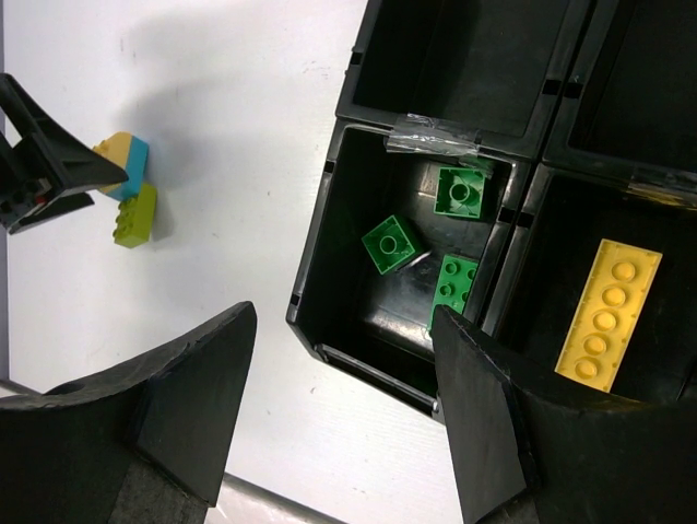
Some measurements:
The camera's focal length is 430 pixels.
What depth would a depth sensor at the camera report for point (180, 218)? around 45.3cm
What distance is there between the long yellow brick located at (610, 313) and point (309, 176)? around 24.7cm
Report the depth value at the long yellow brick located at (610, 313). around 25.0cm
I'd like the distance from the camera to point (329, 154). around 26.7cm
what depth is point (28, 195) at around 34.1cm
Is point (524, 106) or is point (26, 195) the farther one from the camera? point (26, 195)
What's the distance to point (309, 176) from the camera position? around 37.1cm
